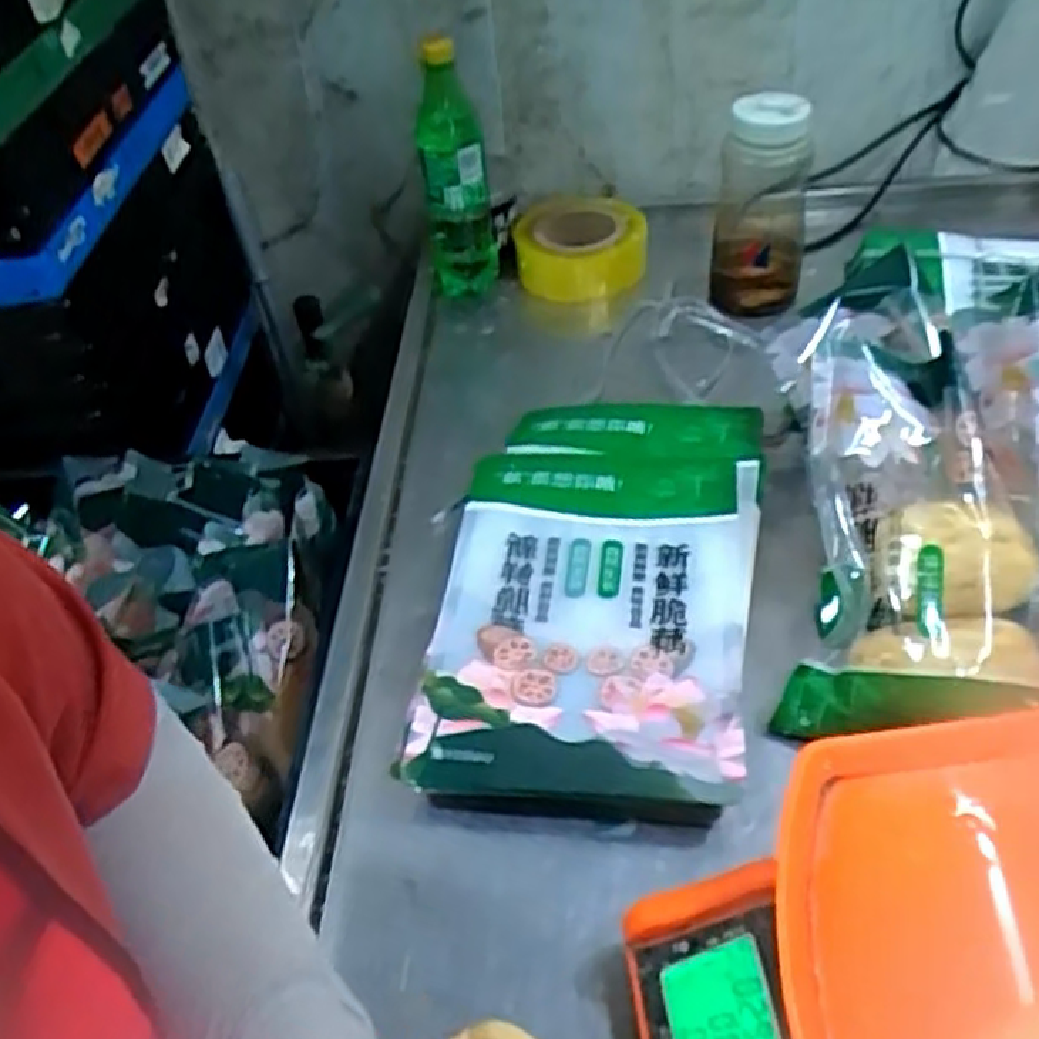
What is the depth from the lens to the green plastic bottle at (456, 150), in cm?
95.5
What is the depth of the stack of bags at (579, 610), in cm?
72.0
